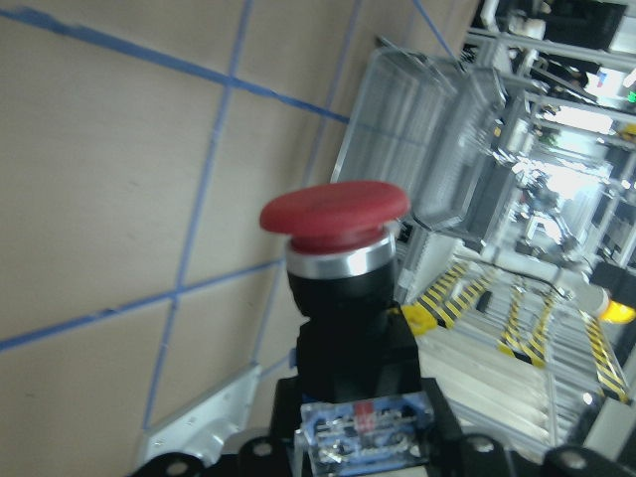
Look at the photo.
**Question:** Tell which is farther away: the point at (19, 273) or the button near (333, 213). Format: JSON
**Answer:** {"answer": "point at (19, 273)"}

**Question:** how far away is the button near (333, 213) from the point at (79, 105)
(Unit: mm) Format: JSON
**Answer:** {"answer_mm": 300}

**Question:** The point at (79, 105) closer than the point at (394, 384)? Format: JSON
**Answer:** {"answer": false}

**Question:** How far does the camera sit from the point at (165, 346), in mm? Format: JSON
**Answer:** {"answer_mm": 540}

